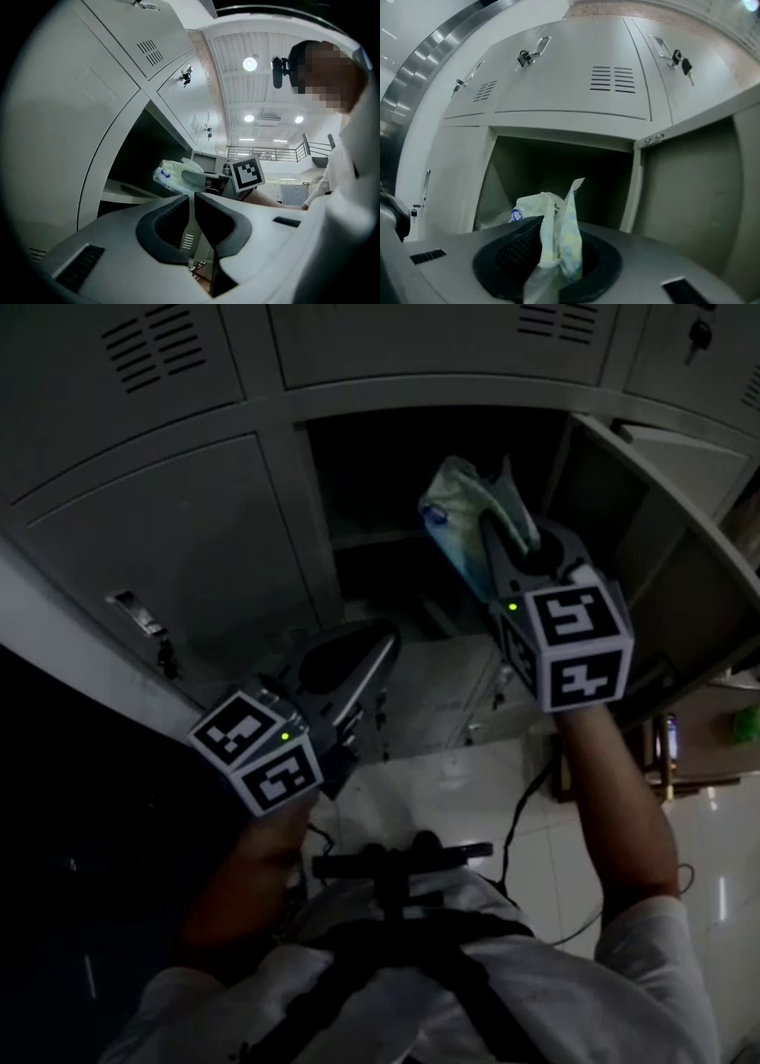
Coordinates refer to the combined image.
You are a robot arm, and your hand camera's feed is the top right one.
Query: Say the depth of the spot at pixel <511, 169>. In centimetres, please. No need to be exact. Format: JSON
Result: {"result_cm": 31}
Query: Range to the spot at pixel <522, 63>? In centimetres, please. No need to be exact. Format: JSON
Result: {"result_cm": 19}
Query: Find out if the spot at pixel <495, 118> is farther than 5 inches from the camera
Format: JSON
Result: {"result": true}
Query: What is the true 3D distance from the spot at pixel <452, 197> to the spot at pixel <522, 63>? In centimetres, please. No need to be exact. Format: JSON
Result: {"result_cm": 32}
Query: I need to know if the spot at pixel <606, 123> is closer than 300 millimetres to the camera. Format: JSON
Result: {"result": true}
